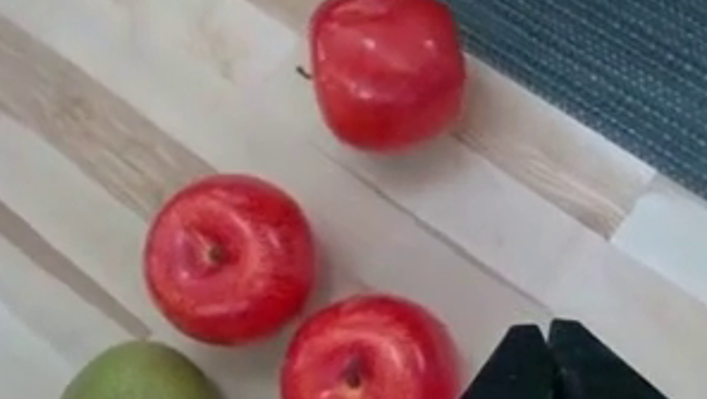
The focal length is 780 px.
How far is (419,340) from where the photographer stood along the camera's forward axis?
331mm

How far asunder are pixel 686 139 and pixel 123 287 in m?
0.314

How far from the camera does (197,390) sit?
38.9cm

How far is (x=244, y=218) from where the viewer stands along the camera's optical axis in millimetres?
362

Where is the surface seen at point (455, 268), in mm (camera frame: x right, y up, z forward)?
(53, -35, 393)

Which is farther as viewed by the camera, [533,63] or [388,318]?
[533,63]

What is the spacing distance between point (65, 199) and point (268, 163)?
0.127m

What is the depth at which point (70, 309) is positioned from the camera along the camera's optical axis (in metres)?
0.462

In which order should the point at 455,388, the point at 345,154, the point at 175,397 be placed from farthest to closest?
the point at 345,154
the point at 175,397
the point at 455,388

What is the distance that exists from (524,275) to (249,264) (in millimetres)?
133

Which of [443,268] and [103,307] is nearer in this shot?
[443,268]

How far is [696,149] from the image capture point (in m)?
0.364

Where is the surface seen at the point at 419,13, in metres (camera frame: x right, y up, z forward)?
(0.032, 0.086, 0.363)

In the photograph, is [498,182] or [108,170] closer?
[498,182]

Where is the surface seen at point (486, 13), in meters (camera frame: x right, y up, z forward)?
(0.072, 0.100, 0.414)

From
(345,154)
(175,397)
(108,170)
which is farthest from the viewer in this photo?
(108,170)

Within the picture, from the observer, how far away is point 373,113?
1.165 ft

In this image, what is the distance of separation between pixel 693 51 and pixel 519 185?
0.362 feet

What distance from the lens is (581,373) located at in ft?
0.274

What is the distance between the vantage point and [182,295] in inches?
14.18

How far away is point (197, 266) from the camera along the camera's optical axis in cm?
36.1

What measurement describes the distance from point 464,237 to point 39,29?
0.299 meters

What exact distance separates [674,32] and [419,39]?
0.135 meters
